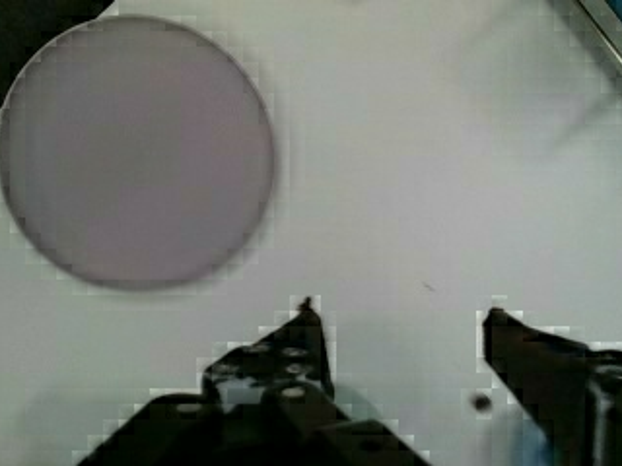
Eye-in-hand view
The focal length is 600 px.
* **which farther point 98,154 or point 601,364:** point 98,154
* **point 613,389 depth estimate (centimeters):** 12.0
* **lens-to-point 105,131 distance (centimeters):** 41.6
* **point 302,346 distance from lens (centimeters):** 13.6
